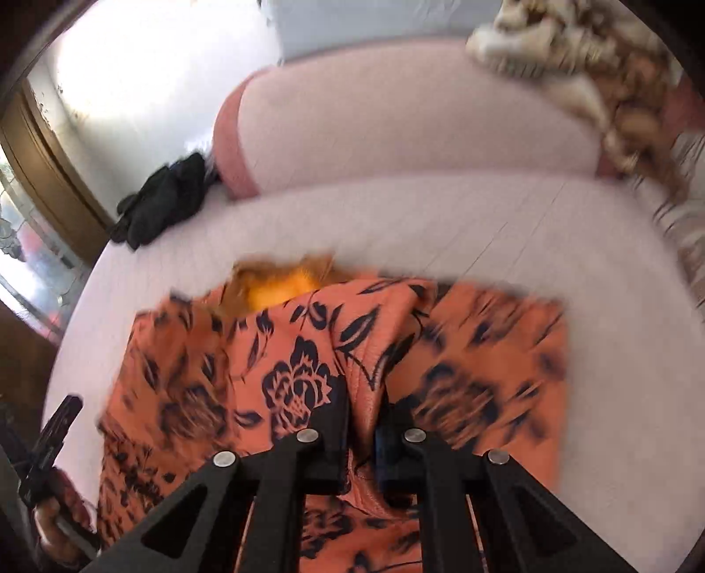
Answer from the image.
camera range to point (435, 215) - 31 centimeters
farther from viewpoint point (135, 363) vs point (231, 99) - Point (231, 99)
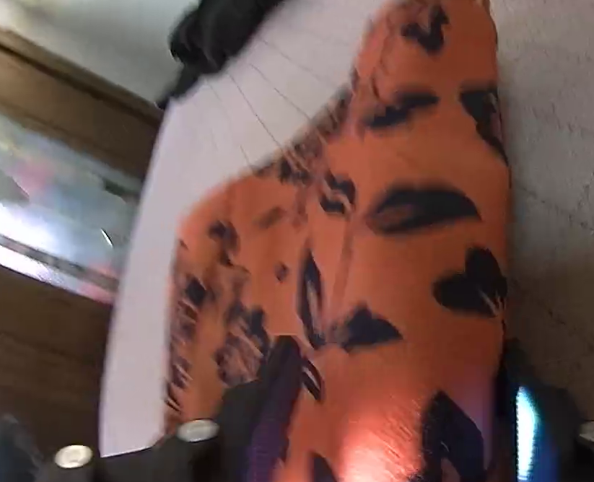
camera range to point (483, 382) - 10 centimeters
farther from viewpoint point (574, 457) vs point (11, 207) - Point (11, 207)
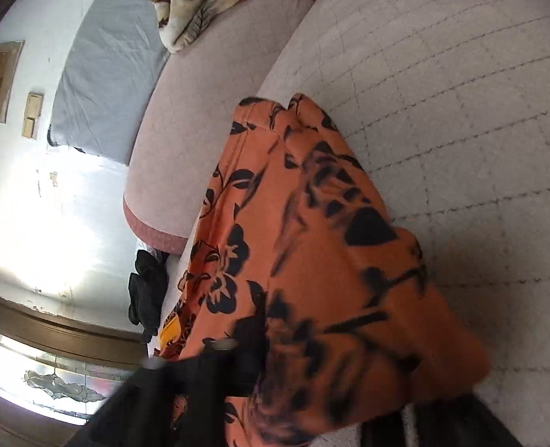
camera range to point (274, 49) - 38 centimeters
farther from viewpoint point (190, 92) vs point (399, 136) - Point (190, 92)
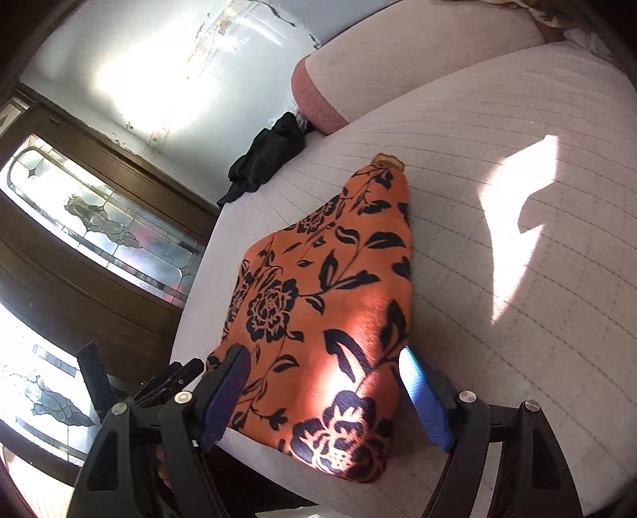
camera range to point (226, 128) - 93 centimeters
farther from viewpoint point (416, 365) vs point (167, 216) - Point (167, 216)
